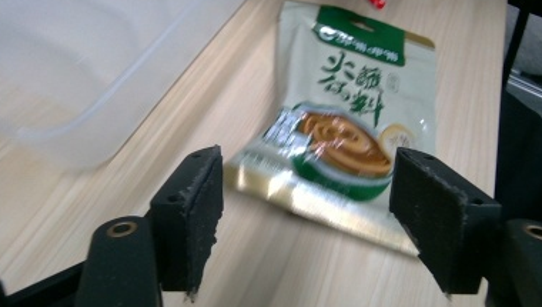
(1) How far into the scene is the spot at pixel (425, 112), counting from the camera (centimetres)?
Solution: 21.2 cm
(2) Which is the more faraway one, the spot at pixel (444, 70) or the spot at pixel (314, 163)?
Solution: the spot at pixel (444, 70)
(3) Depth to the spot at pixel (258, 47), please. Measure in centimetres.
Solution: 22.5 cm
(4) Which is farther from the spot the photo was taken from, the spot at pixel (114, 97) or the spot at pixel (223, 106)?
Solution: the spot at pixel (223, 106)
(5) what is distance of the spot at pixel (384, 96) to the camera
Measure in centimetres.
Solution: 20.7 cm
